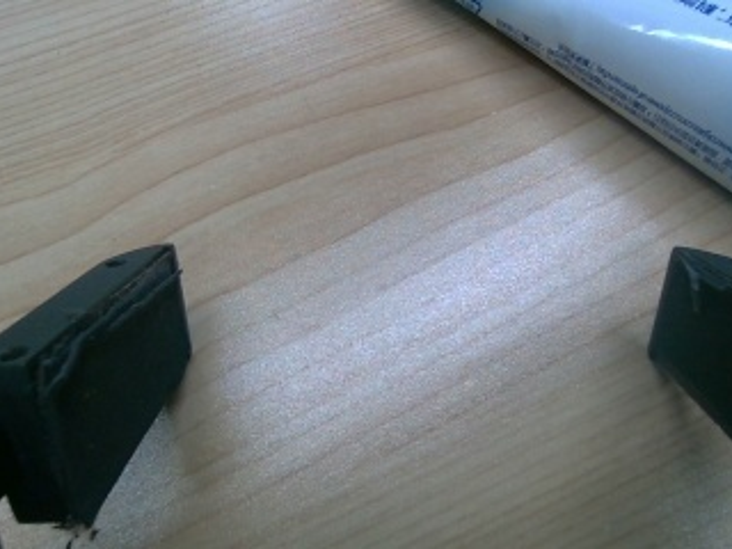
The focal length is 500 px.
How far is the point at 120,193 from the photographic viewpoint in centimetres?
11.4

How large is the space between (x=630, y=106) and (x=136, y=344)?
0.111 m

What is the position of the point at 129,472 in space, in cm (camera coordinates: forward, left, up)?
(9.1, 4.3, -3.6)

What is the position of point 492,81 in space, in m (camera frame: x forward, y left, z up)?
(0.125, -0.032, 0.049)

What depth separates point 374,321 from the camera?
10.1cm

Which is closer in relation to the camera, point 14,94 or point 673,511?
point 673,511

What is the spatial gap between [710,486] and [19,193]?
0.155 metres

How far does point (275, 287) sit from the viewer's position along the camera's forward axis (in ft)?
0.343

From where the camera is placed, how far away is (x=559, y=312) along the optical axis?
0.331 feet

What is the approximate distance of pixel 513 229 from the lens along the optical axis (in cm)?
10.8

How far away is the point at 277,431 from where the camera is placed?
0.307 feet

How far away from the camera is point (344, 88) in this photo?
4.92 inches

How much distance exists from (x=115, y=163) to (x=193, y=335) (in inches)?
1.87

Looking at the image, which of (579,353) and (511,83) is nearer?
(579,353)

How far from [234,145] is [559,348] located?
0.282ft

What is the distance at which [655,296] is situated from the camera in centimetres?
10.2
